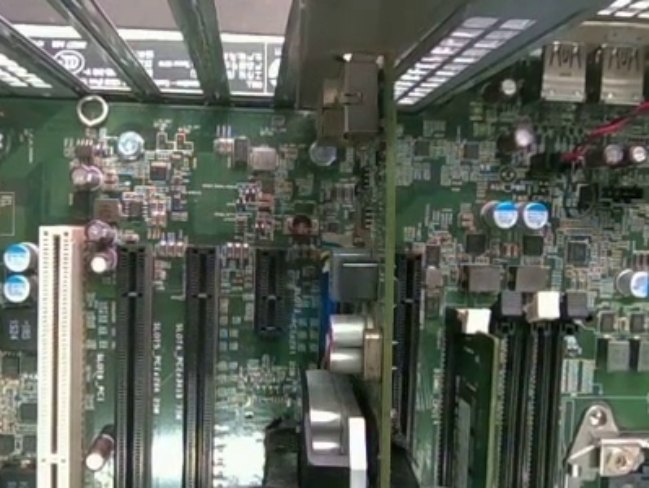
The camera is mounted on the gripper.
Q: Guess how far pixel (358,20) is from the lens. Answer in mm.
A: 109 mm.
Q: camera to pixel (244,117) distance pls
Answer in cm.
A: 19.5 cm.
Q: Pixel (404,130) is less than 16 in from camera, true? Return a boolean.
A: True
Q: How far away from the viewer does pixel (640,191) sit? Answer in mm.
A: 200 mm.
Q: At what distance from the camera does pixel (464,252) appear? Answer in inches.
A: 8.0 in.
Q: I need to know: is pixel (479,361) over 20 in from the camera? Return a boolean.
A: False
